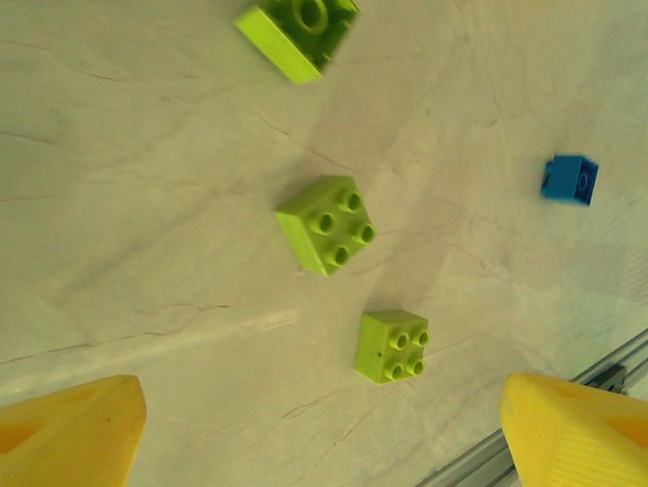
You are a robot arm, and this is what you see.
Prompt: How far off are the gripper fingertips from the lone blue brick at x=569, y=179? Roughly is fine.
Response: My estimate: 27 centimetres.

